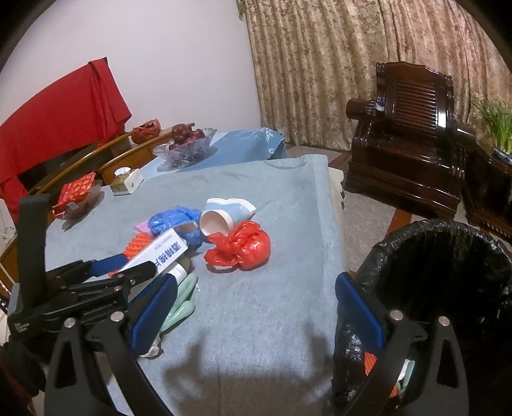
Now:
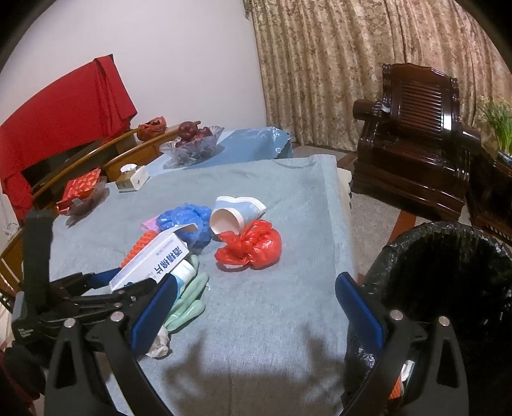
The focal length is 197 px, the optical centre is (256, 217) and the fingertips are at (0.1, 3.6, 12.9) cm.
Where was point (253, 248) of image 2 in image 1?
[242, 249]
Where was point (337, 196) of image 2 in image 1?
[327, 195]
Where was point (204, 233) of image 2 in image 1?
[194, 235]
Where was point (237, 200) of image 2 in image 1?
[227, 202]
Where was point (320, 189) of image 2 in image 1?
[311, 189]
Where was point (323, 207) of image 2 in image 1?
[313, 207]
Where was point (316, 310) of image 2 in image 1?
[304, 310]
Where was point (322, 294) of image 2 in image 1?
[310, 295]
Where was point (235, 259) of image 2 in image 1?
[224, 260]
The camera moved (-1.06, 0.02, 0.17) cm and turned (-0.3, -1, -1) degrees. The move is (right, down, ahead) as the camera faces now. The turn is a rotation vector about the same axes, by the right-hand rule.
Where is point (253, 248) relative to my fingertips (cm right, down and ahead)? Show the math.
In image 1: (242, 249)
Lens distortion: small
Without the rotation = (242, 249) rotated by (0.3, 1, 1) degrees = (245, 248)
Disparity in x = 245 - 253 = -8 px, too small to triangulate
Depth by eye ~ 23.7 cm
Right of the camera = (x - centre x) * depth / focal length = (253 - 256) * 23.7 / 197 = -0.4 cm
Down from the camera = (y - centre y) * depth / focal length = (248 - 217) * 23.7 / 197 = 3.7 cm
From the fingertips = (right, down, depth) - fingertips = (-0.4, 3.7, 23.7) - (0.1, 3.6, 12.9) = (-0.5, 0.1, 10.8) cm
If I closed now, would that point be between the fingertips? no
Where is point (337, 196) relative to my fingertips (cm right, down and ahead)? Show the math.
In image 1: (327, 195)
Lens distortion: small
Without the rotation = (327, 195) rotated by (0.3, 1, 1) degrees = (331, 195)
Disparity in x = 331 - 337 = -6 px, too small to triangulate
Depth by eye ~ 30.5 cm
Right of the camera ~ 13.4 cm
Down from the camera ~ -3.6 cm
From the fingertips = (right, down, depth) - fingertips = (13.4, -3.6, 30.5) - (0.1, 3.6, 12.9) = (13.3, -7.2, 17.6) cm
If I closed now, would that point be between the fingertips? no
